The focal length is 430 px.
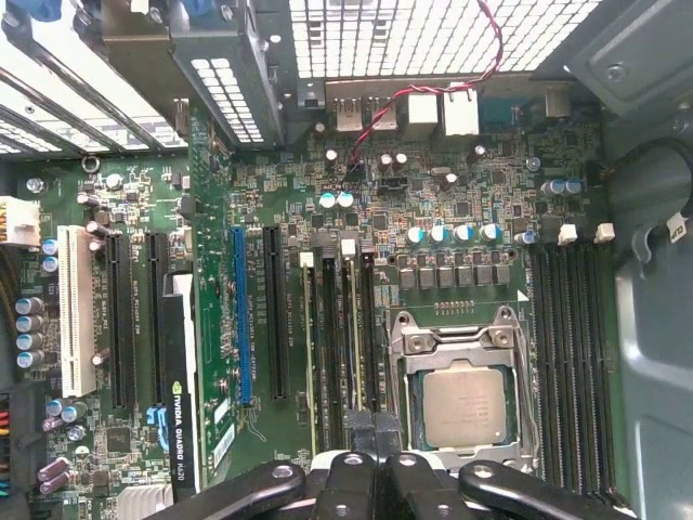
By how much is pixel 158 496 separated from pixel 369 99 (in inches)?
8.99

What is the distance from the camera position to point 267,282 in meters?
0.225

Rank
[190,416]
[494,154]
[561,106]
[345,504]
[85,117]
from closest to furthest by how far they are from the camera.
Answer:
[345,504]
[190,416]
[85,117]
[561,106]
[494,154]

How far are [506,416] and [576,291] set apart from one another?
0.255ft

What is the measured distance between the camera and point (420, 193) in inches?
9.25

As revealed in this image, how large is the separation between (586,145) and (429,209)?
0.098 m

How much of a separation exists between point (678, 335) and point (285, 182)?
20.9cm

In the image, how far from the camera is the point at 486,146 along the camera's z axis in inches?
9.36

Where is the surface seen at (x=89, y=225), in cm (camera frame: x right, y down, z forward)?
(-12.9, -2.1, 21.6)

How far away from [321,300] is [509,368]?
10.8cm

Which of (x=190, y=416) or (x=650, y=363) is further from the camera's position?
(x=650, y=363)

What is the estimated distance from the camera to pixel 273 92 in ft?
0.615

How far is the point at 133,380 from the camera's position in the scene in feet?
0.736

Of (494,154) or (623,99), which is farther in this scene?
(494,154)

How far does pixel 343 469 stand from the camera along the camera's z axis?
0.111 meters

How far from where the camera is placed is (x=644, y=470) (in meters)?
0.223

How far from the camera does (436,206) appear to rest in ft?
0.771

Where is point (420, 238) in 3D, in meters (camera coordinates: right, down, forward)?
(0.040, -0.014, 0.225)

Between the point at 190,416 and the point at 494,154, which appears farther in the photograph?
the point at 494,154

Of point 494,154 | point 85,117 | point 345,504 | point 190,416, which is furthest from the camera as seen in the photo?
point 494,154

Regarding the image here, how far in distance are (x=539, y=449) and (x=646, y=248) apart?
119mm

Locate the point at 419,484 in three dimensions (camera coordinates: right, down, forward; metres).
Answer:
(0.018, 0.052, 0.102)

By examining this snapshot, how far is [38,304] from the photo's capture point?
22.2 centimetres
